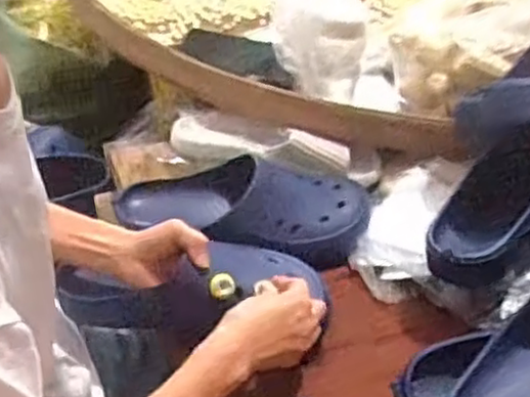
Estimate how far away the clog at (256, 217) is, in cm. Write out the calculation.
Edges: (124, 189), (357, 242)
Actual span: about 27.7 cm
Apparent span = sqrt((357 - 124)^2 + (242 - 189)^2) = 239 px
Focal length: about 730 px
Depth = focal length * actual span / apparent span = 730 * 27.7 / 239 = 84.6 cm
